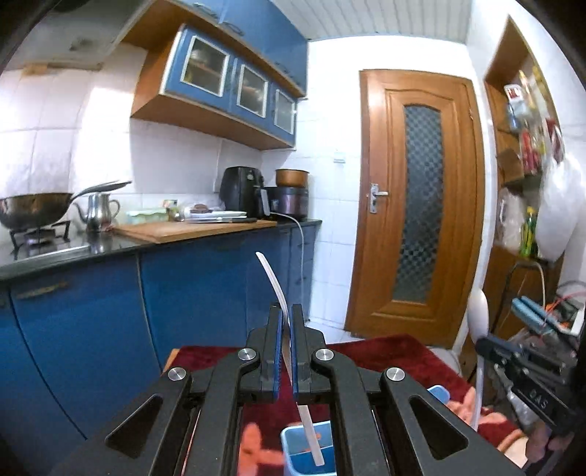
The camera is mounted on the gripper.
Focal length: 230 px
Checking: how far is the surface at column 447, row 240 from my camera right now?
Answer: 45.6 in
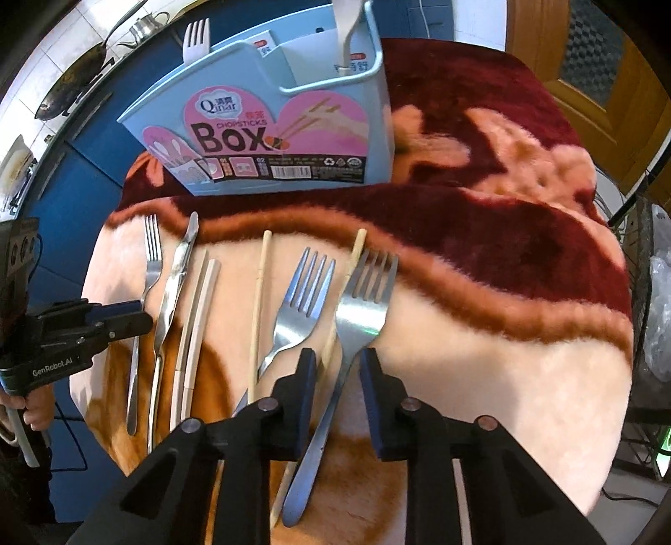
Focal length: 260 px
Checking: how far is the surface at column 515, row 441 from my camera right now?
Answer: 2.1 in
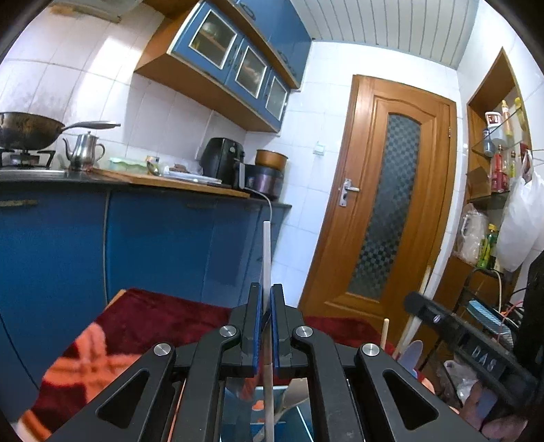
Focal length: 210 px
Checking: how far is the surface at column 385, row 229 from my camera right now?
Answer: 49.0 in
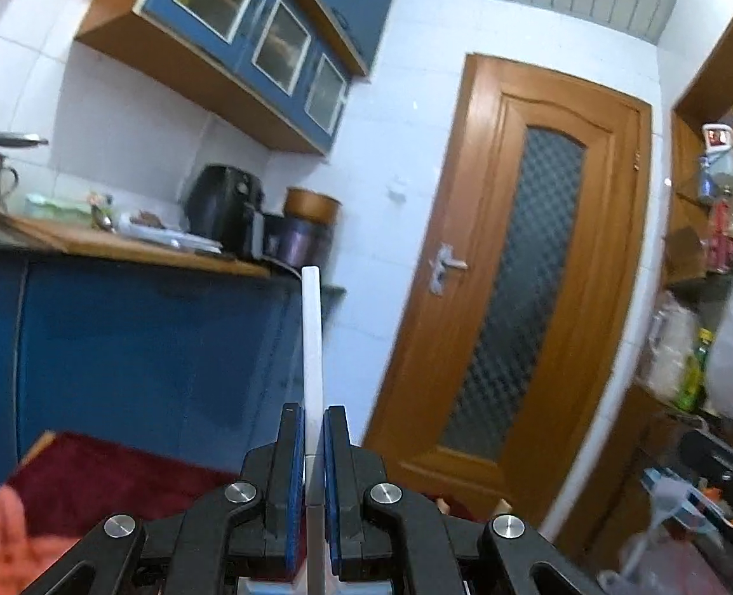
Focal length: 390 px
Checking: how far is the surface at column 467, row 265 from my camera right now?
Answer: 54.3 in
